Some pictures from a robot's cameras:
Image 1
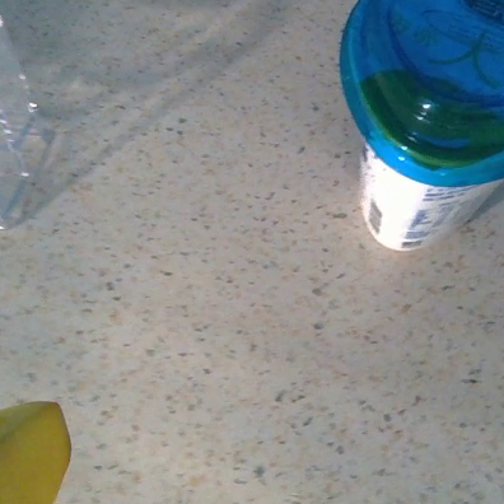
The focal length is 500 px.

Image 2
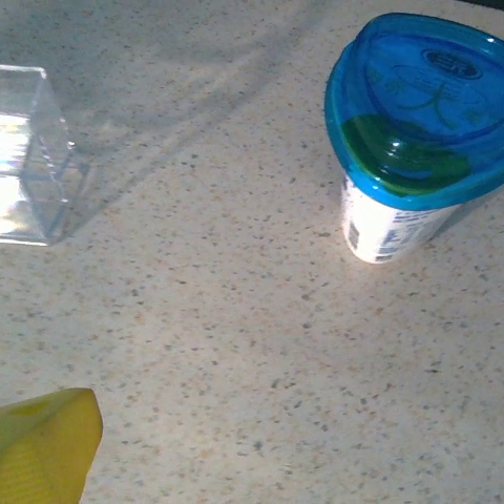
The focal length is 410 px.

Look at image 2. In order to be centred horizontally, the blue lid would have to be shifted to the left.
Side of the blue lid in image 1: right.
